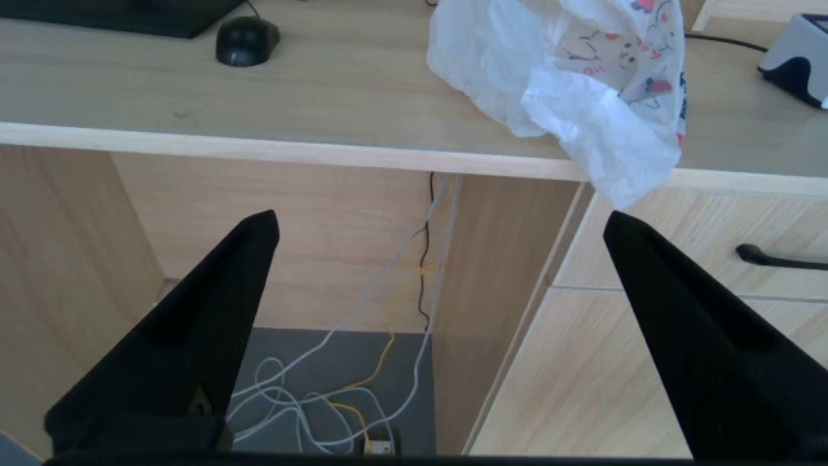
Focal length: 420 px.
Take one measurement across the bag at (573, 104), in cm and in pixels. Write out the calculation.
True size ≈ 18.3 cm
Opposite edges: (475, 104), (685, 104)
Apparent size = 685 - 475 = 210 px
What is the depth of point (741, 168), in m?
0.339
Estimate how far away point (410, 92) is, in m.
0.392
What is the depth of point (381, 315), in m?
1.194
